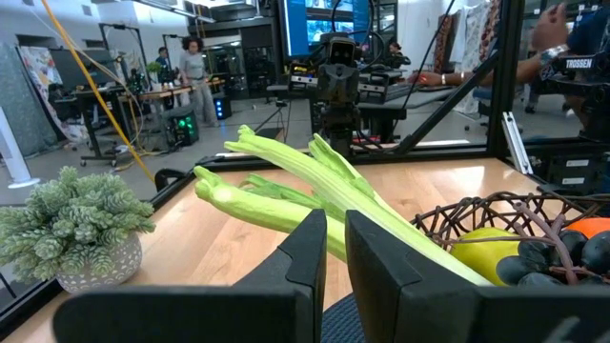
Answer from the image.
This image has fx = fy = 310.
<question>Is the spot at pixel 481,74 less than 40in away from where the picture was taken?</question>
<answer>Yes.</answer>
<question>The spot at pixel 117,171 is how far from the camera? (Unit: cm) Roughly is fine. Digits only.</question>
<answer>395</answer>
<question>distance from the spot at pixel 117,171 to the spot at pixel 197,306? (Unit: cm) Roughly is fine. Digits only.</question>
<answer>461</answer>
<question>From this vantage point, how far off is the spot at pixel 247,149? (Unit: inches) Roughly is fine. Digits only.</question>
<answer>8</answer>
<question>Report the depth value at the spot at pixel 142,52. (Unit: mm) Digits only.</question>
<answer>4923</answer>
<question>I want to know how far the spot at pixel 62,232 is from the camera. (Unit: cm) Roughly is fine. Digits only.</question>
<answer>31</answer>
